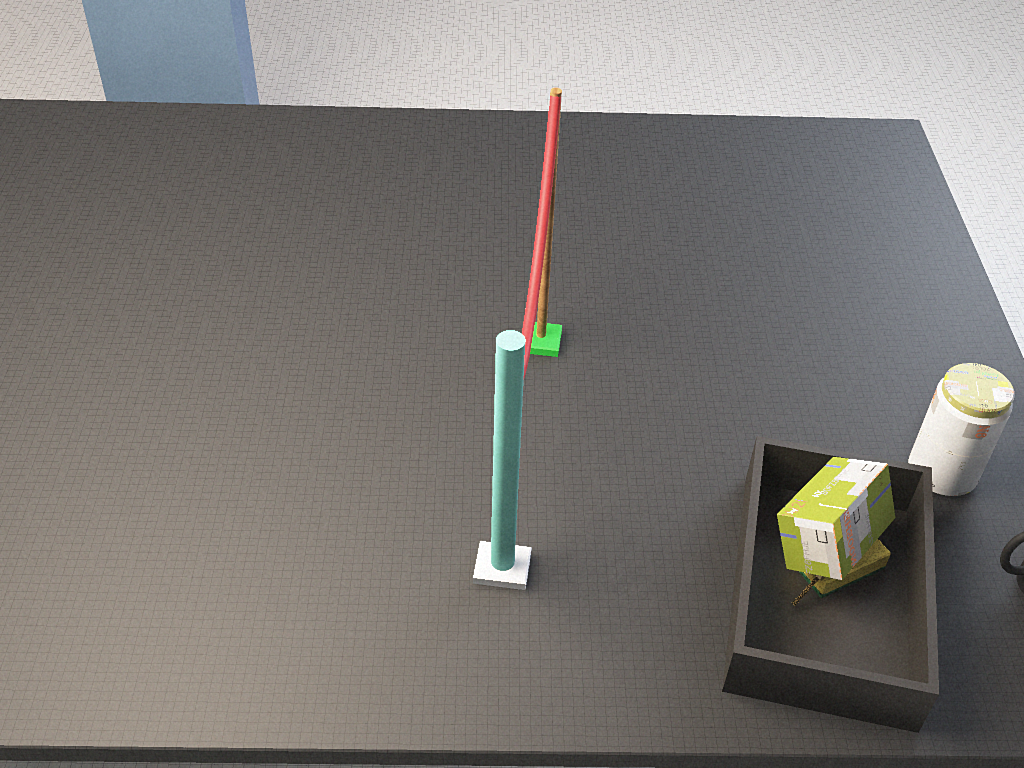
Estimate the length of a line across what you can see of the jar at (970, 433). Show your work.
Real span ≈ 8.2 cm
Edges: (927, 414), (995, 444)
Span in pixels = √((995 − 927)² + (444 − 414)²) = 74 px
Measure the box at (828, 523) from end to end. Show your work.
Real span ≈ 15.7 cm
Edges: (790, 569), (881, 463)
Span in pixels = √((881 − 790)² + (569 − 463)²) = 140 px
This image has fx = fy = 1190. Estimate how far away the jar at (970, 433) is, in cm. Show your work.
Distance from the camera = focal length × real span ÷ span in pixels = 1190 × 8.2 ÷ 74 = 131.9 cm
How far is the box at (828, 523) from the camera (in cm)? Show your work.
Distance from the camera = focal length × real span ÷ span in pixels = 1190 × 15.7 ÷ 140 = 133.4 cm
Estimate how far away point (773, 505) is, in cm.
141.3
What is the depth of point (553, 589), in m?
1.324
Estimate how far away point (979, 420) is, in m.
1.338
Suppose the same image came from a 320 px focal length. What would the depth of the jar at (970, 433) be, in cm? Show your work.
Distance from the camera = focal length × real span ÷ span in pixels = 320 × 8.2 ÷ 74 = 35.5 cm
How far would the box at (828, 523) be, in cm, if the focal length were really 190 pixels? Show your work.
Distance from the camera = focal length × real span ÷ span in pixels = 190 × 15.7 ÷ 140 = 21.3 cm
